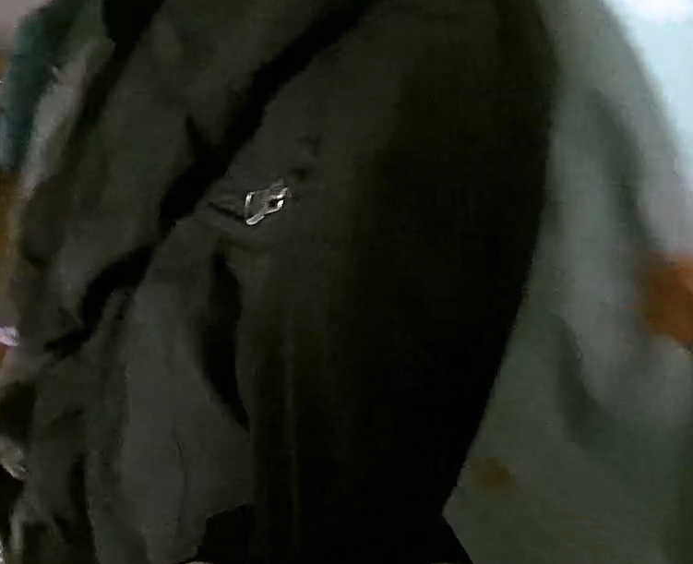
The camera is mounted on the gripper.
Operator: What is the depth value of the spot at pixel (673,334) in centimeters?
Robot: 12.3 cm
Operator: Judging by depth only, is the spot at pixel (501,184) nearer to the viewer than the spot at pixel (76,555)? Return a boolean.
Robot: true
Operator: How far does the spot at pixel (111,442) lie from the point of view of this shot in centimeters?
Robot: 34.6 cm
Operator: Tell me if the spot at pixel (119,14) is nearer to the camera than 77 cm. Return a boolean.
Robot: true
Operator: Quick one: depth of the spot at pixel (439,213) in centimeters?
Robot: 16.4 cm
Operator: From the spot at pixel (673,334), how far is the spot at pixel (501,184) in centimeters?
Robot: 6.7 cm
